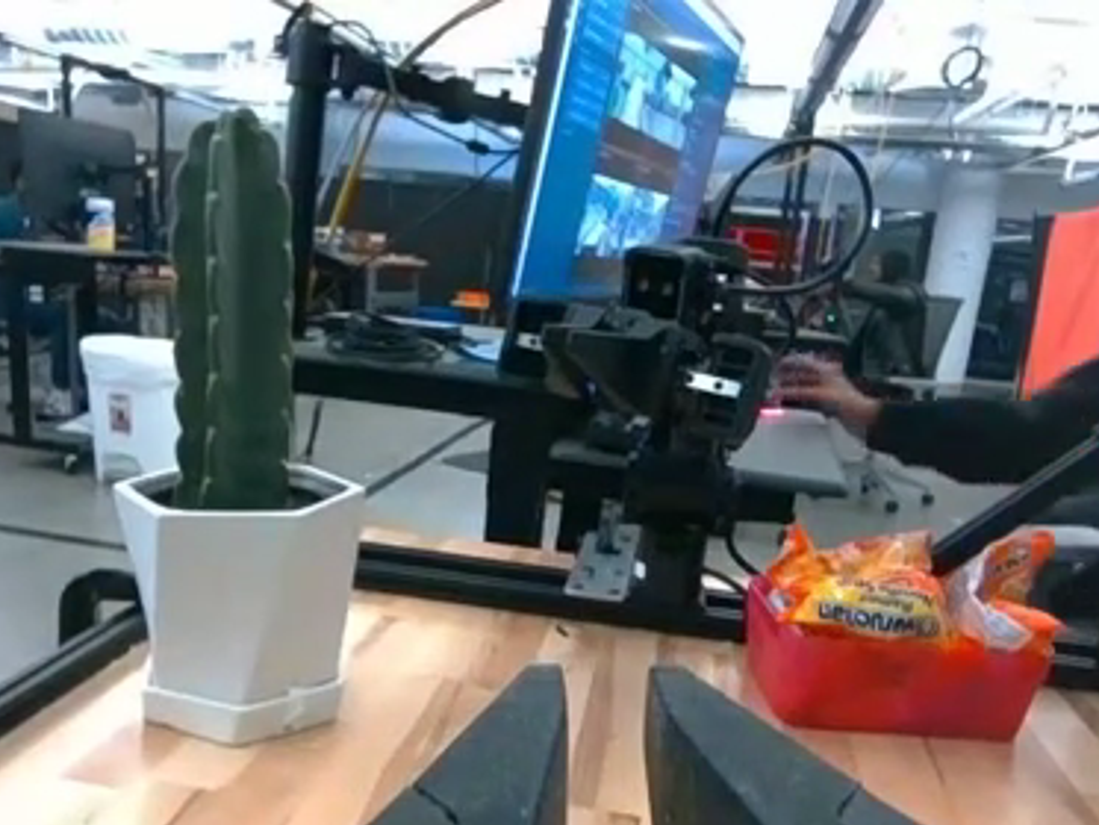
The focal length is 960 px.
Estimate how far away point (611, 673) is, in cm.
69.5
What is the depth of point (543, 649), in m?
0.721
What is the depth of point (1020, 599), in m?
0.656
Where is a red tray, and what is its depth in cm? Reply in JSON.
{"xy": [844, 682], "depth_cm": 62.6}
